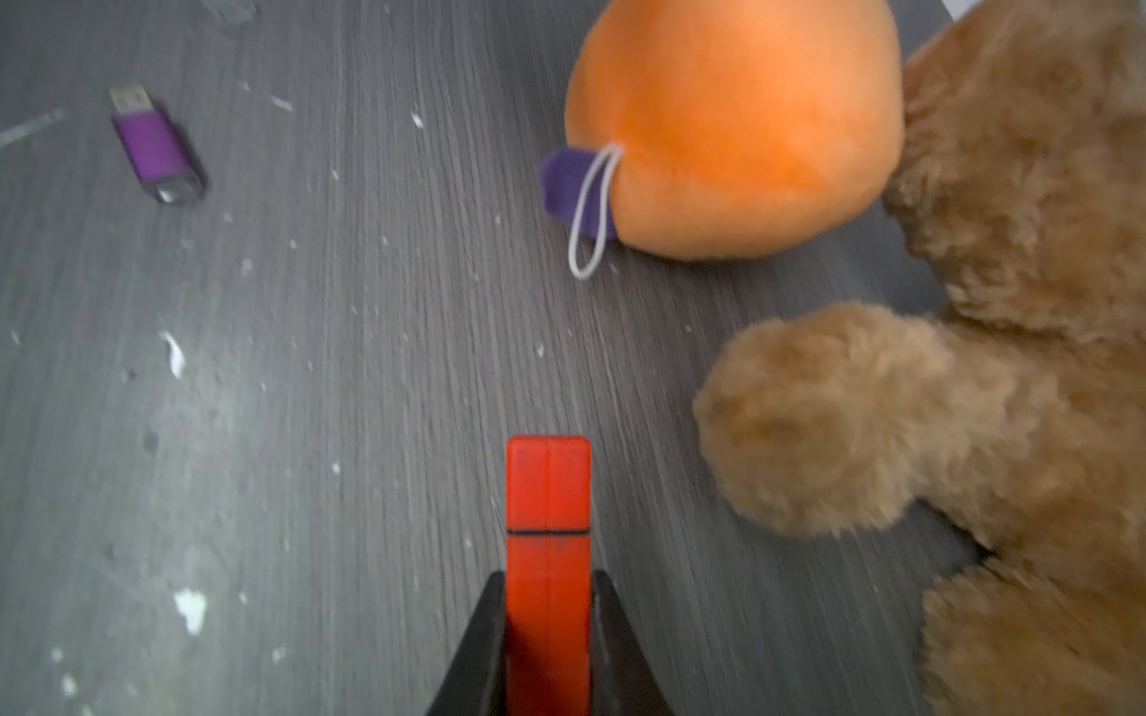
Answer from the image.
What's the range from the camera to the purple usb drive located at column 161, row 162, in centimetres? The purple usb drive located at column 161, row 162 sits about 15.1 cm away.
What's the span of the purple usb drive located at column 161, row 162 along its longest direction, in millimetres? About 53 mm.
